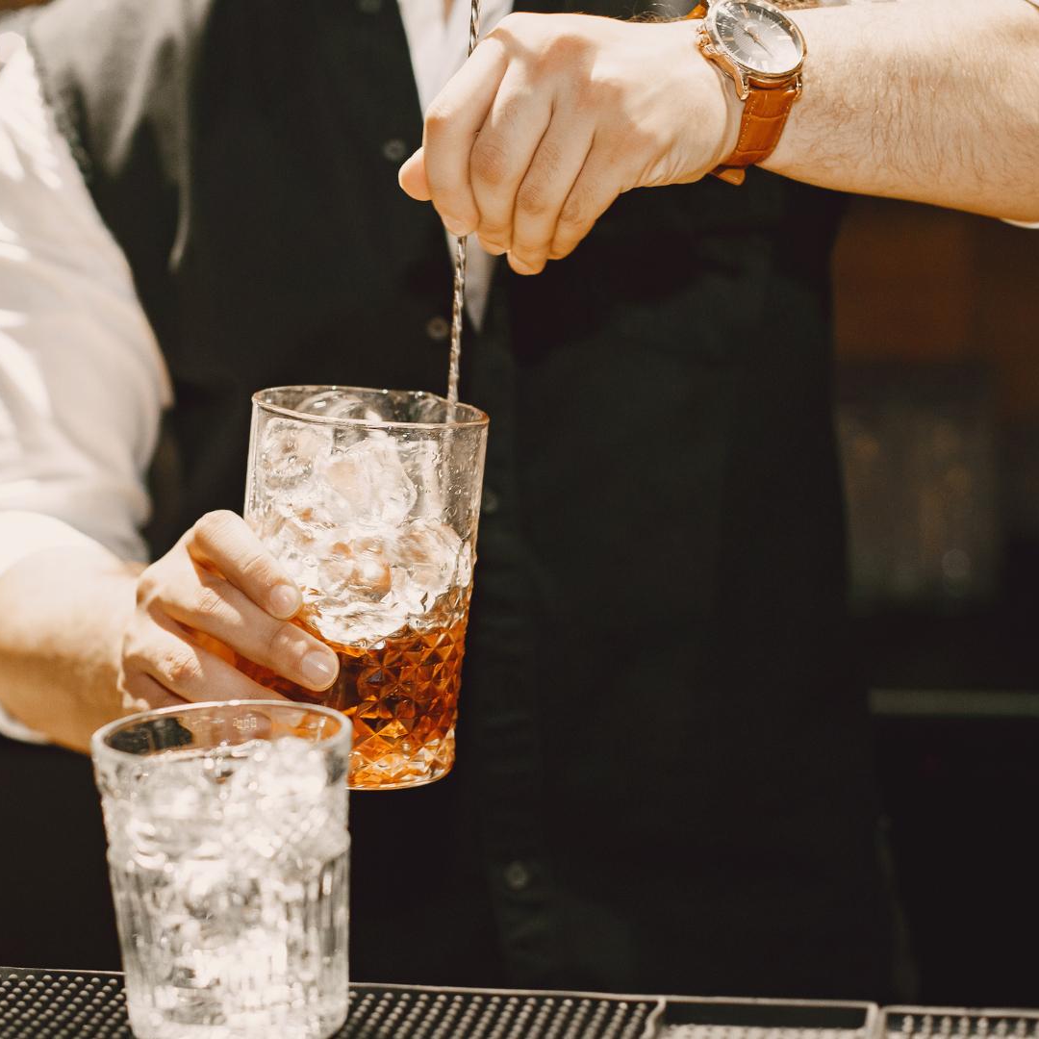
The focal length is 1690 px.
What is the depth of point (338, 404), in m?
0.971
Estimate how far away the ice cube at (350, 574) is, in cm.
89.9
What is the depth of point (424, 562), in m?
0.899
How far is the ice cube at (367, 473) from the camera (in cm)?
88.4
